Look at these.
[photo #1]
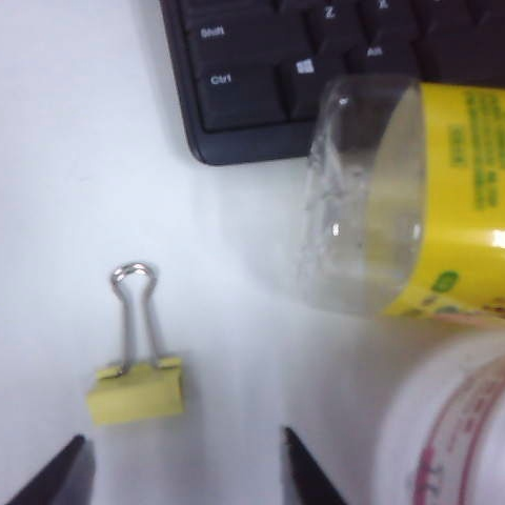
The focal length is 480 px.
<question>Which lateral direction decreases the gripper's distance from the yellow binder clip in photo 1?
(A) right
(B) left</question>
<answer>B</answer>
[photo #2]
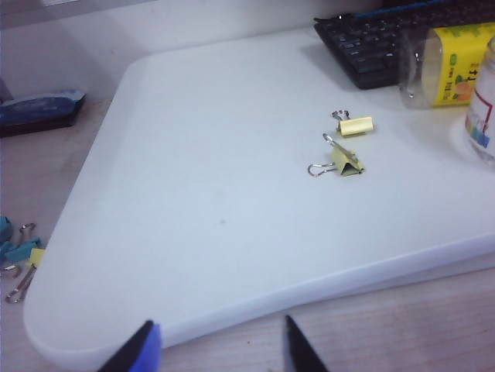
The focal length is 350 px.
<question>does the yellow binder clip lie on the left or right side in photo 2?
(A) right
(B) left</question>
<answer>A</answer>
